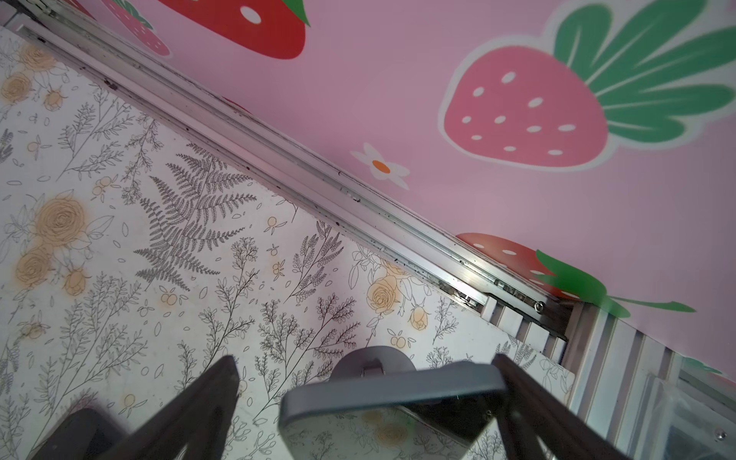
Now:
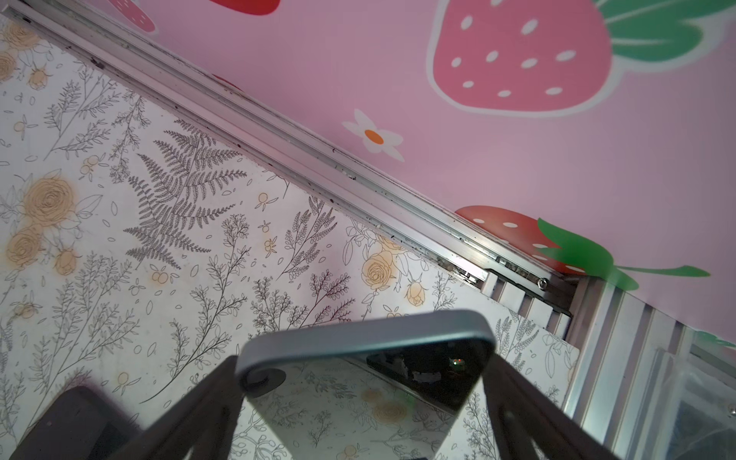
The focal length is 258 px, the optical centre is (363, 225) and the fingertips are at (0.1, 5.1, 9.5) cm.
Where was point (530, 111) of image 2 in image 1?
[533, 164]
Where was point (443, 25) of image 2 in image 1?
[456, 91]
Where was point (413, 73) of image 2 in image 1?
[424, 121]
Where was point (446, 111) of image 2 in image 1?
[453, 154]
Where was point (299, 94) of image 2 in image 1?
[310, 123]
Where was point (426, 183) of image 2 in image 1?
[429, 209]
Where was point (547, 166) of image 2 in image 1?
[547, 209]
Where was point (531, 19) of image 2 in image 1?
[538, 97]
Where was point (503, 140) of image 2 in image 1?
[506, 183]
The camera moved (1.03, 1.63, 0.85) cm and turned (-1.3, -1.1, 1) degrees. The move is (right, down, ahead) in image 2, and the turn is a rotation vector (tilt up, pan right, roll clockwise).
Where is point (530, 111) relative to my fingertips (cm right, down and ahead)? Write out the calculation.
In image 1: (533, 164)
Lens distortion: small, but non-square pixels can throw off triangulation
Estimated depth ≈ 11.9 cm
Right of the camera ≈ 7.7 cm
Down from the camera ≈ -4.9 cm
From the fingertips = (right, down, depth) - fingertips = (7.7, -4.9, 11.9) - (0.1, 5.1, 9.5) = (7.6, -10.0, 2.4) cm
Between the fingers? no
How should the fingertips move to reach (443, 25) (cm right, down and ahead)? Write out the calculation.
In image 1: (456, 91)
Lens distortion: small
With the camera's turn undone = (456, 91) rotated by (1.3, 1.1, -1) degrees = (460, 81)
Disparity in y = 81 - 25 = 56 px
Pixels from centre = 81 - 225 = -144 px
Depth = (focal length × move down - pixels from centre × move ahead) / disparity = (258 × 1.63 - (-144) × 0.85) / 56 = (420.54 - (-122.4)) / 56 = 542.94 / 56 = 9.7 cm
Right of the camera ≈ 3.0 cm
Down from the camera ≈ -7.0 cm
From the fingertips = (right, down, depth) - fingertips = (3.0, -7.0, 9.7) - (0.1, 5.1, 9.5) = (2.9, -12.1, 0.2) cm
Between the fingers? no
